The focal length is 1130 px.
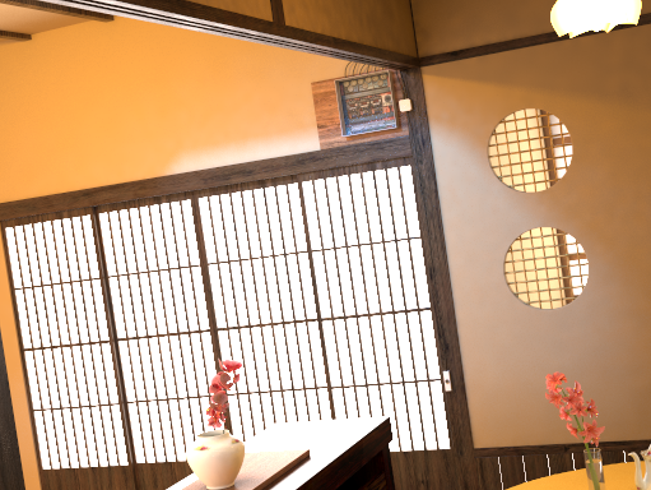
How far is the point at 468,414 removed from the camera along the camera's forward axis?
5940 mm

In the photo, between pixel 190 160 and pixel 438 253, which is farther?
pixel 190 160

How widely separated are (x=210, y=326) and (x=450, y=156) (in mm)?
1706

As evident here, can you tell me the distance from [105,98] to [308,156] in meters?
1.31

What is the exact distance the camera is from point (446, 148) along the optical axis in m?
5.86

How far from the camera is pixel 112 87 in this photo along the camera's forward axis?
256 inches

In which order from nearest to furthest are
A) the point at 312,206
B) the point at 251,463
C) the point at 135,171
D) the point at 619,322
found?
1. the point at 251,463
2. the point at 619,322
3. the point at 135,171
4. the point at 312,206

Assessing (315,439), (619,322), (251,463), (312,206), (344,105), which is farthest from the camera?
(312,206)

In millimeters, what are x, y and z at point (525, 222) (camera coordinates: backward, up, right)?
(-5760, 112, 1006)

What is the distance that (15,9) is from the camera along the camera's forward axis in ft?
19.3

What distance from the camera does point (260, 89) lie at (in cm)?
619

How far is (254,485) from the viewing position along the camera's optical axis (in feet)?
11.5

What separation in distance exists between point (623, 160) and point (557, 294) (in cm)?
404

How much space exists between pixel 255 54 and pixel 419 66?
3.06ft

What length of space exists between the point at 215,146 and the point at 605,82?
2120 millimetres

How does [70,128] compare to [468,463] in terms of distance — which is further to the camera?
[70,128]

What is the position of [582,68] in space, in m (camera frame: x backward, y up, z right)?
(-5.60, 0.86, 1.25)

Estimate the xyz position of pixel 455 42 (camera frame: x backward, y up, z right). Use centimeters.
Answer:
(-580, 103, 66)

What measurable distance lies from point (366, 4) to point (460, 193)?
1.20 m

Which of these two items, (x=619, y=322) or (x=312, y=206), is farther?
(x=312, y=206)

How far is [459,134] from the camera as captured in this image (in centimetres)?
584

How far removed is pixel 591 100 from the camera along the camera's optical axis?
5.60 meters

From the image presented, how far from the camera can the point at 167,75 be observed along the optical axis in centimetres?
637
